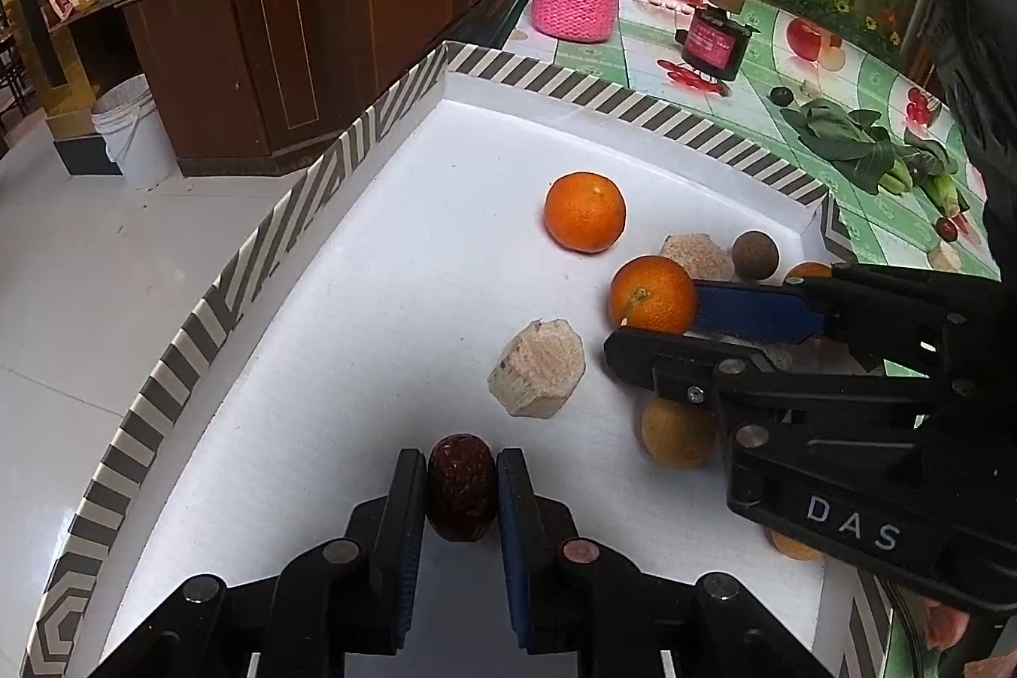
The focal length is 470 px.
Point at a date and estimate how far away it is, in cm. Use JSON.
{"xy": [459, 486], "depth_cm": 11.0}
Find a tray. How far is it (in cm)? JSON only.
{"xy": [196, 332], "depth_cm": 10.7}
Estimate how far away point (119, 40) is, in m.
1.082
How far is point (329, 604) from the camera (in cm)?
6.4
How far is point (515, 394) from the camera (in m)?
0.134
